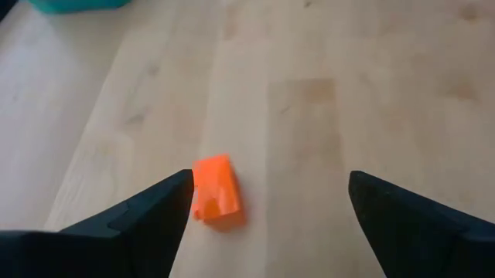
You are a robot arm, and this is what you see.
horizontal and vertical TCP correction for the small orange block @ (215, 189) (centimetres; positive means right and down) = [-3, +1]
